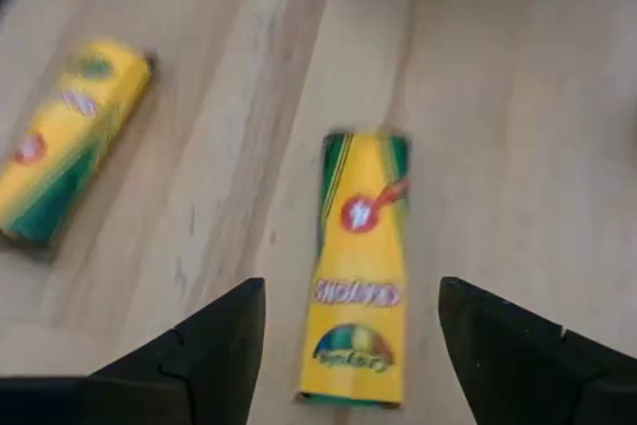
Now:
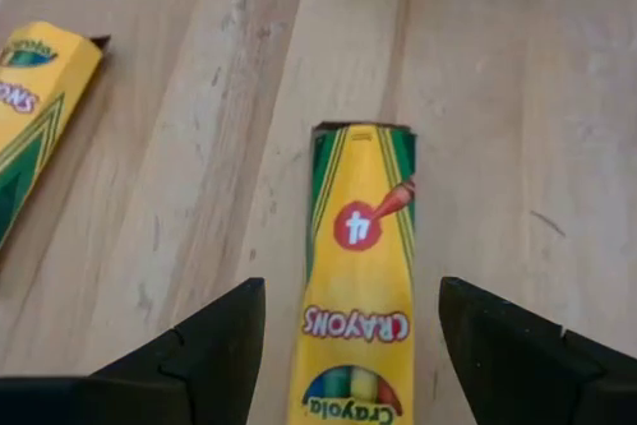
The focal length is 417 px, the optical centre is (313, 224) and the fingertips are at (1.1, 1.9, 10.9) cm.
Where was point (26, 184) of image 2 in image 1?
[85, 175]
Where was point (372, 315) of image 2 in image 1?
[370, 285]
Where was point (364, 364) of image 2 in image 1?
[363, 323]
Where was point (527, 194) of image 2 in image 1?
[506, 192]
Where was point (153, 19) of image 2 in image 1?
[194, 44]
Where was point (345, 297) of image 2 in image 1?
[348, 271]
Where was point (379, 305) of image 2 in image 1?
[377, 277]
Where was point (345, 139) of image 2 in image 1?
[350, 146]
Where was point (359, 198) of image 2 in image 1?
[361, 192]
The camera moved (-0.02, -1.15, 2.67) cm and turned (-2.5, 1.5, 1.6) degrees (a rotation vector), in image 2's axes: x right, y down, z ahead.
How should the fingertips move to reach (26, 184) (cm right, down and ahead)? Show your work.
Same point in image 1: (85, 175)
Lens distortion: small
Corrected for the turn = (85, 175) rotated by (2.5, -1.5, -1.6) degrees = (68, 162)
Parallax in x = 68 - 26 = 42 px
Pixels from centre = 68 - 313 = -245 px
Depth = (focal length * move right - pixels from centre * move ahead) / parallax = (417 * (-0.02) - (-245) * 2.67) / 42 = (-8.34 - (-654.15)) / 42 = 645.81 / 42 = 15.4 cm
Right of the camera = (x - centre x) * depth / focal length = (26 - 313) * 15.4 / 417 = -10.6 cm
Down from the camera = (y - centre y) * depth / focal length = (184 - 224) * 15.4 / 417 = -1.5 cm
Offset = (right, down, depth) - fingertips = (-10.6, -1.5, 15.4) - (1.1, 1.9, 10.9) = (-11.7, -3.4, 4.5) cm
Between the fingers? no
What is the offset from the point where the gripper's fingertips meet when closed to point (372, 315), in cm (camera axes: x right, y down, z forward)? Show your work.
Same point in image 1: (370, 285)
Lens distortion: small
Corrected for the turn = (370, 285) rotated by (2.5, -1.5, -1.6) degrees = (360, 265)
Parallax in y = 265 - 315 = -50 px
Pixels from centre = 265 - 224 = 41 px
Depth = (focal length * move down - pixels from centre * move ahead) / parallax = (417 * (-1.15) - 41 * 2.67) / (-50) = (-479.55 - 109.47) / (-50) = -589.02 / (-50) = 11.8 cm
Right of the camera = (x - centre x) * depth / focal length = (372 - 313) * 11.8 / 417 = 1.7 cm
Down from the camera = (y - centre y) * depth / focal length = (315 - 224) * 11.8 / 417 = 2.6 cm
Offset = (right, down, depth) - fingertips = (1.7, 2.6, 11.8) - (1.1, 1.9, 10.9) = (0.6, 0.7, 0.9) cm
Between the fingers? maybe
